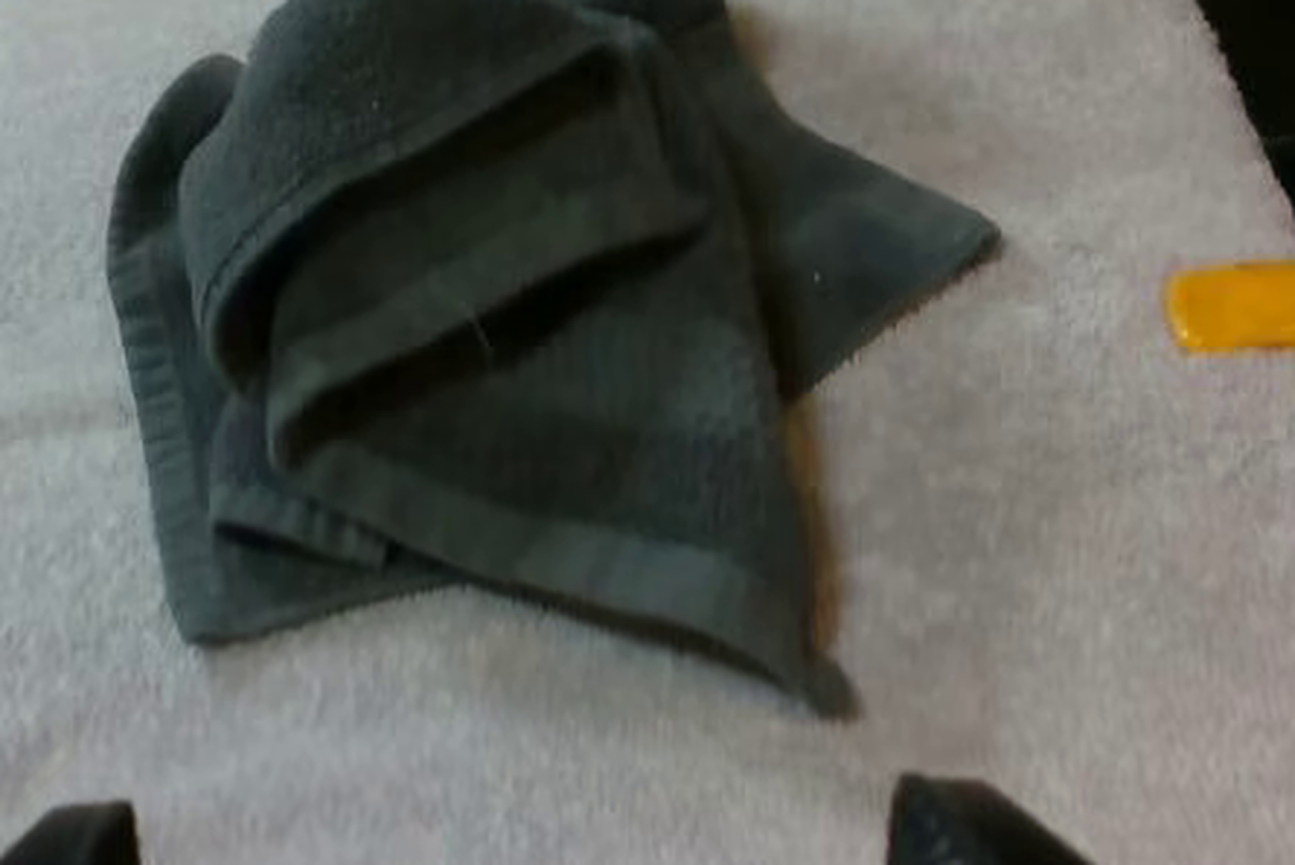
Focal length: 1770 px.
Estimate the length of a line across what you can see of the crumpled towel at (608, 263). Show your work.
True size: about 23.2 cm
Edge pixels: (114, 211), (930, 298)
Size in the image = sqrt((930 - 114)^2 + (298 - 211)^2) = 821 px
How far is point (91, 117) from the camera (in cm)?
61.9
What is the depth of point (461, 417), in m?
0.436
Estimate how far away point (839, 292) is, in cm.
45.6
